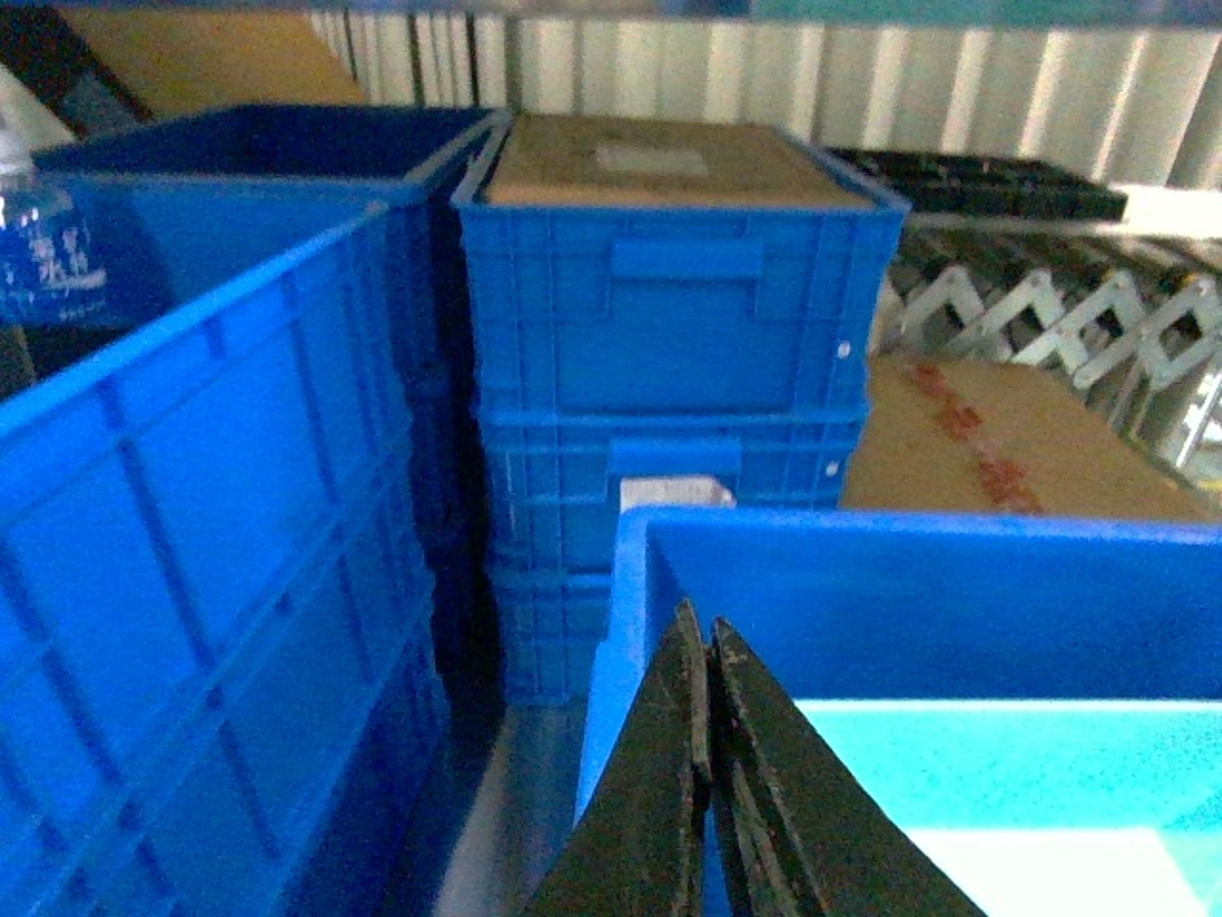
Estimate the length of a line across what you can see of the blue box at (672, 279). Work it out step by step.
Real size ≈ 29.4 cm
Endpoints: (471, 276), (879, 283)
Size in the image = √((879 − 471)² + (283 − 276)²) = 408 px
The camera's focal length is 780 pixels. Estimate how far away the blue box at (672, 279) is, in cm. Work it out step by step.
Distance from the camera = focal length × real size ÷ size in the image = 780 × 29.4 ÷ 408 = 56.2 cm
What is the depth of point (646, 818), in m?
0.07
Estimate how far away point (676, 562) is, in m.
0.45
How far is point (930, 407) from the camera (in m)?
0.92
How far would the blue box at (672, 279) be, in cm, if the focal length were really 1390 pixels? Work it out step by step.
Distance from the camera = focal length × real size ÷ size in the image = 1390 × 29.4 ÷ 408 = 100.2 cm
